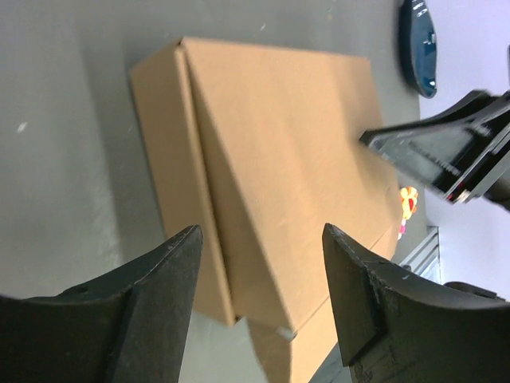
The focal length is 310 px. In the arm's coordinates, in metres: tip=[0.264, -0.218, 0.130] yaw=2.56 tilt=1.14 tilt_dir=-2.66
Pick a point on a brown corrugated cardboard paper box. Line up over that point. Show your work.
Brown corrugated cardboard paper box: pixel (252, 128)
Going straight down, the gripper lands at: (148, 223)
Offset right in the picture ≈ 0.027 m
Offset up in the picture ≈ 0.061 m
Picture right, in the arm's axes = (cos(yaw), sin(yaw)) = (cos(2.56), sin(2.56)) = (-0.836, 0.549)
Picture up, in the arm's axes = (-sin(yaw), cos(yaw)) = (-0.549, -0.836)
Move = offset right × picture right + offset up × picture up = 0.027 × (-0.836, 0.549) + 0.061 × (-0.549, -0.836) = (-0.056, -0.036) m
New position = tip + move = (0.264, -0.218) + (-0.056, -0.036) = (0.208, -0.254) m
Length of the move = √((-0.056)² + (-0.036)²) = 0.067 m
Already lined up (within 0.02 m)? 0.067 ≥ 0.02, so no
